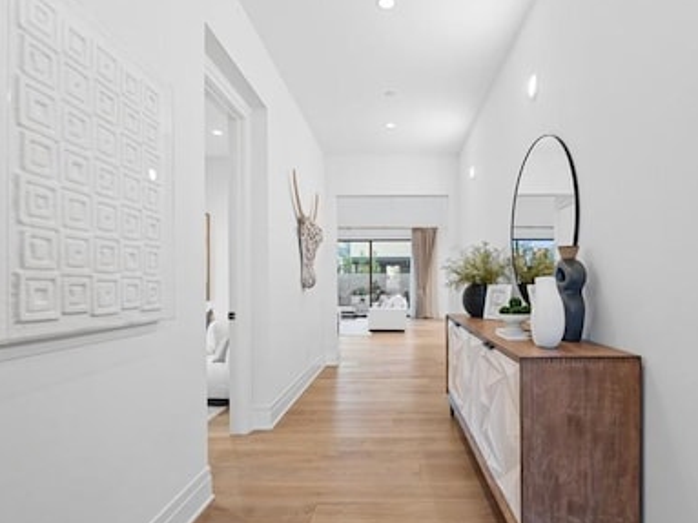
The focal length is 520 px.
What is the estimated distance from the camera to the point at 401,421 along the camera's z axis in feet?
12.3

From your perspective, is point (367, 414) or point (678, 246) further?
point (367, 414)

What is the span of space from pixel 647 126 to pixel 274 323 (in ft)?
9.21

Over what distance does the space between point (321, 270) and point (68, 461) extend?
15.5 ft

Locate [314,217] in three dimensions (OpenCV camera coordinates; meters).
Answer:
(-0.35, -0.46, 5.64)

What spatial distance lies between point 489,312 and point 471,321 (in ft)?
2.66

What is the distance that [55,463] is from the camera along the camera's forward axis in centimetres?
144

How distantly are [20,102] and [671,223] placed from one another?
5.85ft

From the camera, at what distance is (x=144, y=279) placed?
1832 mm

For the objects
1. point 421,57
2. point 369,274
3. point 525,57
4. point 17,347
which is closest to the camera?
point 17,347

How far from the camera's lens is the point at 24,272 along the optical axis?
50.5 inches

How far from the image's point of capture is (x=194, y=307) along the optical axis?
2.34 metres

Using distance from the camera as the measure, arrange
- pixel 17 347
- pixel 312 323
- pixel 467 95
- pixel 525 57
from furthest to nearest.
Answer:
1. pixel 312 323
2. pixel 467 95
3. pixel 525 57
4. pixel 17 347

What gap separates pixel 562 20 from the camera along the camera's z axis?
8.29 feet

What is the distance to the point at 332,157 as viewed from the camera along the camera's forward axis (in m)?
6.78

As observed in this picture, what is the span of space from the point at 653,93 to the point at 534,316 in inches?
34.1

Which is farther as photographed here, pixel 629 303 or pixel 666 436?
pixel 629 303

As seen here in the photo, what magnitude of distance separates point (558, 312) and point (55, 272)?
163 cm

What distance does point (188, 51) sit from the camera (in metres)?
2.34

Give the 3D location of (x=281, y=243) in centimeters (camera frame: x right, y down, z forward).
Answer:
(-52, -14, 418)

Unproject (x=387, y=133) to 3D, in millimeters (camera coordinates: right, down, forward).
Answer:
(455, -1434, 5877)

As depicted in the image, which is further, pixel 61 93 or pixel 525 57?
pixel 525 57

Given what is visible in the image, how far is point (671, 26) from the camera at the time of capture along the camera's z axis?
1522mm
